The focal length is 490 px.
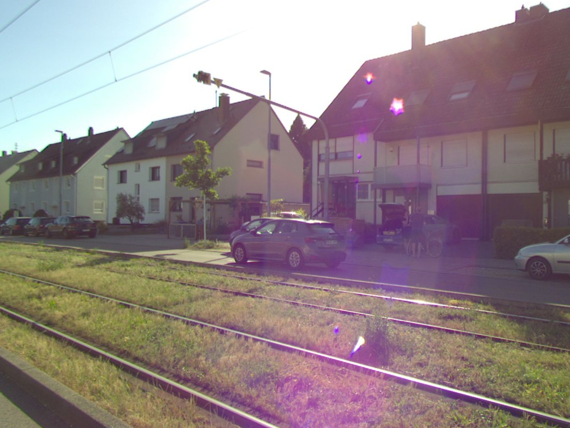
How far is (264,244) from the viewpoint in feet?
48.8

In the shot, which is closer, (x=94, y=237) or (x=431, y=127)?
(x=431, y=127)

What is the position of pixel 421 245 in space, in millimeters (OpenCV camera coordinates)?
(4959, 1100, 17379)

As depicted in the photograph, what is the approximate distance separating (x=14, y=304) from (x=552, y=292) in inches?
411

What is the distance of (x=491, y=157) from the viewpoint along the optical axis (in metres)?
22.5

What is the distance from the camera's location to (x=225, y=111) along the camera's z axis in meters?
42.8

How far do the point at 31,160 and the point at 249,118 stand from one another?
56.7m

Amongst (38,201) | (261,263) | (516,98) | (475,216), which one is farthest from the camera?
(38,201)

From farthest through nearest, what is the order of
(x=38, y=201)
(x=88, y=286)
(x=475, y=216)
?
(x=38, y=201) > (x=475, y=216) > (x=88, y=286)

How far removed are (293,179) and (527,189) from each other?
1032 inches

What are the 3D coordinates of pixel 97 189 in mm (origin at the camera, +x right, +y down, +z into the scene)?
(-21650, -2814, 60853)

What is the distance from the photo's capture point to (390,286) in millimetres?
10984

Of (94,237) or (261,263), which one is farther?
(94,237)

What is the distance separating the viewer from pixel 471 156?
2325 cm

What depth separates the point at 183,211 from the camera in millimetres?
42645

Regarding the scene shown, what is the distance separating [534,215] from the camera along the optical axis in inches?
825

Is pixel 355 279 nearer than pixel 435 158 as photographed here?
Yes

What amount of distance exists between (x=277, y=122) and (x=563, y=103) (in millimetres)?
27771

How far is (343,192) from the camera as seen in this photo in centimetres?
2966

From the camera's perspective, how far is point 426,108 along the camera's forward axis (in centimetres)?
2552

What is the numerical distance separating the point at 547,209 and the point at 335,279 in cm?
1317

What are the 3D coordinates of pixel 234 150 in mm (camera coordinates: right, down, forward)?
(-4032, -5064, 40814)

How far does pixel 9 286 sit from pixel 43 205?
5988 centimetres
